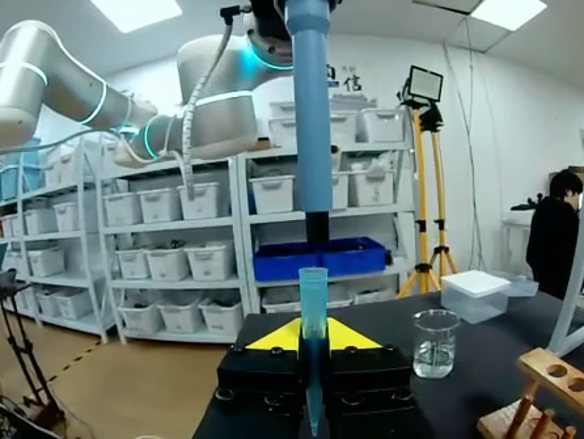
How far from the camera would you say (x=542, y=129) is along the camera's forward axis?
7.018 feet

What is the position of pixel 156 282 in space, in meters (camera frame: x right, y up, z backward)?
(-0.991, -0.449, -1.804)

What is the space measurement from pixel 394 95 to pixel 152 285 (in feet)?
8.361

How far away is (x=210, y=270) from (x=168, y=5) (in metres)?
2.031

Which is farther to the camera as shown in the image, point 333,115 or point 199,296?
point 199,296

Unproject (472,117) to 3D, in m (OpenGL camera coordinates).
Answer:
(1.759, 1.027, -2.180)

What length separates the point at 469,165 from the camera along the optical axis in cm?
219.5

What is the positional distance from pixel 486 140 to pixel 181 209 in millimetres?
2845

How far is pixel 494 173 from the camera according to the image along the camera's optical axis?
2189mm

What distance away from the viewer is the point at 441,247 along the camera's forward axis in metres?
1.774

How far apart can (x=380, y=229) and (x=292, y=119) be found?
3.837 feet

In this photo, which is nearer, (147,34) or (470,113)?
(147,34)

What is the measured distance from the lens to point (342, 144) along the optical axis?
1.734 meters

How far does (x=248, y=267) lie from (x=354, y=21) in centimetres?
225.2

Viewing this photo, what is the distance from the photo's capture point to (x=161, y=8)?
59.05 inches

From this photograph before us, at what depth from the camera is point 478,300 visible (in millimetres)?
398

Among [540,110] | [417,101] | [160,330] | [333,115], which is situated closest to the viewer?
[417,101]

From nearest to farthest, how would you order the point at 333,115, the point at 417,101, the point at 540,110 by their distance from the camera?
1. the point at 417,101
2. the point at 333,115
3. the point at 540,110

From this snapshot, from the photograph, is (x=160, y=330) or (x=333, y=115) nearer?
(x=333, y=115)

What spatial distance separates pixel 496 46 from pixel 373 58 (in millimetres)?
1521

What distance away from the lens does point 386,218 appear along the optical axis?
2.254 m

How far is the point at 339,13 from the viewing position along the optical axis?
1872 mm

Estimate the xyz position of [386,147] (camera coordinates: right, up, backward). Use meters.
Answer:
(0.619, 0.478, -1.705)
